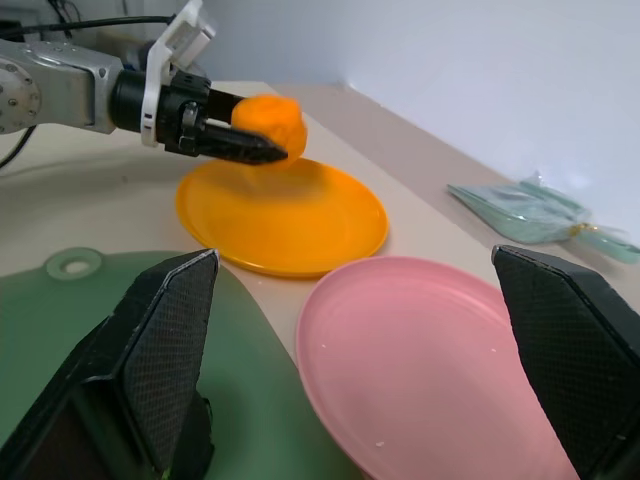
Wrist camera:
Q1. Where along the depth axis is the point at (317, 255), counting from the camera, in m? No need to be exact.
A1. roughly 0.35 meters

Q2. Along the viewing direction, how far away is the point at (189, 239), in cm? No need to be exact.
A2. roughly 34 centimeters

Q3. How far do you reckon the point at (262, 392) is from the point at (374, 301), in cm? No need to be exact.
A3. roughly 12 centimeters

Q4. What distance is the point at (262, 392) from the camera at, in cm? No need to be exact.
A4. roughly 24 centimeters

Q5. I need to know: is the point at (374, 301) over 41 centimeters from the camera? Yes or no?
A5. no

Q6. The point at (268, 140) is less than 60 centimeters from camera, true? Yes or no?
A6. yes

